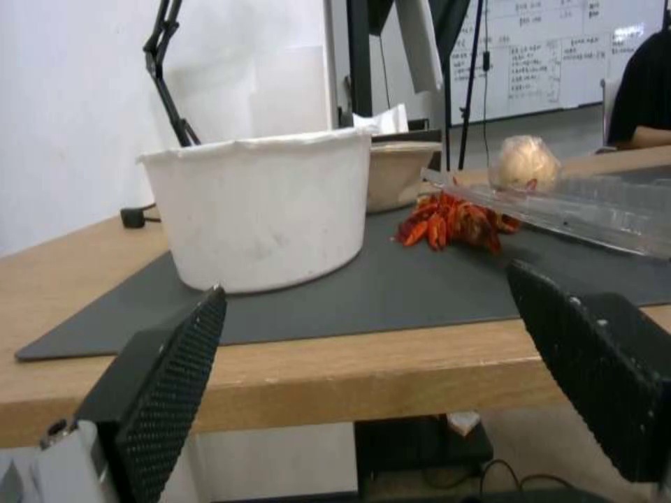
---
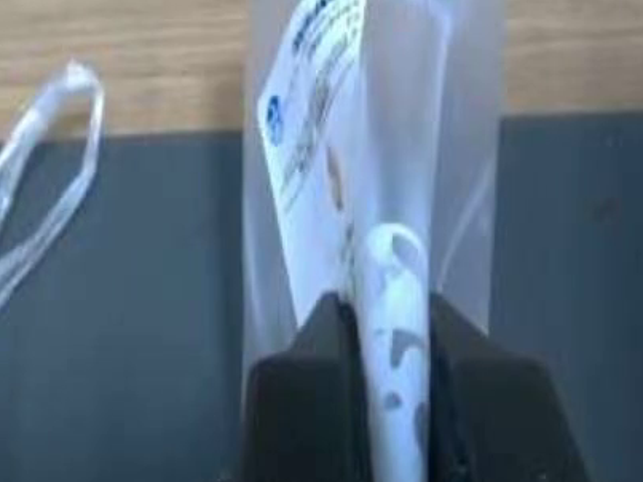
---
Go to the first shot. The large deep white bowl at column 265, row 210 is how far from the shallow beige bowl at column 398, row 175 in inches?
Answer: 10.3 in
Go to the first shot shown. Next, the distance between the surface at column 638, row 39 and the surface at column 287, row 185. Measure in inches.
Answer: 122.0 in
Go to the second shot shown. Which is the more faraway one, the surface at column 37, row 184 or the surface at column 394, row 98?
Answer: the surface at column 37, row 184
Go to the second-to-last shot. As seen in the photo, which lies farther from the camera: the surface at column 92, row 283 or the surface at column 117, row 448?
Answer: the surface at column 92, row 283
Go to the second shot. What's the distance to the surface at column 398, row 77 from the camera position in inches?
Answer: 5.2 in
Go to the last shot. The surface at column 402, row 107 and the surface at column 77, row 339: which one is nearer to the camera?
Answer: the surface at column 402, row 107
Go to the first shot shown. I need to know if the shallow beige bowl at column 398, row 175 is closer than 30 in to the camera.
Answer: yes
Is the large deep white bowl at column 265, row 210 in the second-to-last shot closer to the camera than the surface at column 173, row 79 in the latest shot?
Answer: no
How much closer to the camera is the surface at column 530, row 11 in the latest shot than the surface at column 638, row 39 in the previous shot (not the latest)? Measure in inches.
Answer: 81.8 in
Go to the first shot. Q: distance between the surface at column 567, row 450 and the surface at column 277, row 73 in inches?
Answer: 49.7 in
